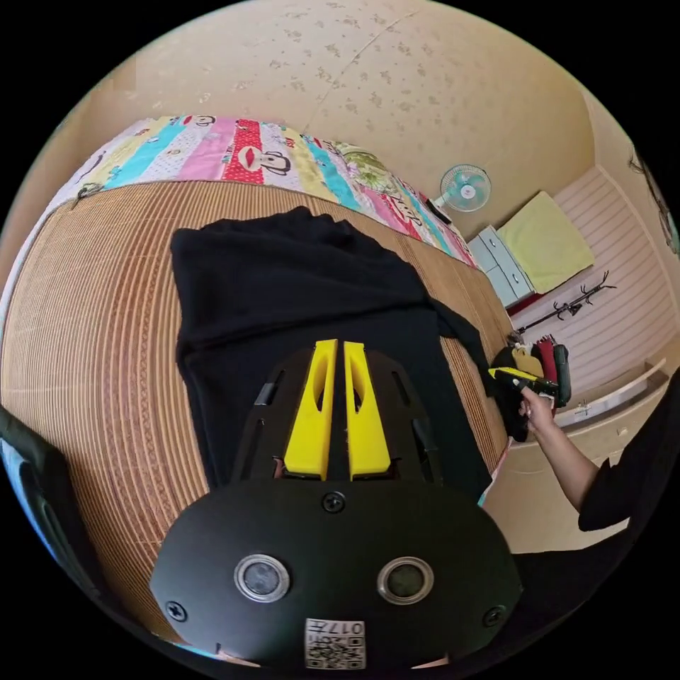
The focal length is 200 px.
The distance between the lens and the spot at pixel (442, 381) is 374 millimeters.
In this image, the spot at pixel (219, 346) is behind the spot at pixel (394, 431) by roughly 128 millimeters.
Taking depth into account, the spot at pixel (292, 346) and the spot at pixel (406, 292) are 272 millimeters apart.
The camera is separated from the spot at pixel (399, 299) by 373 millimeters.
In this photo, of the spot at pixel (384, 337) and the spot at pixel (406, 292), the more distant one is the spot at pixel (406, 292).
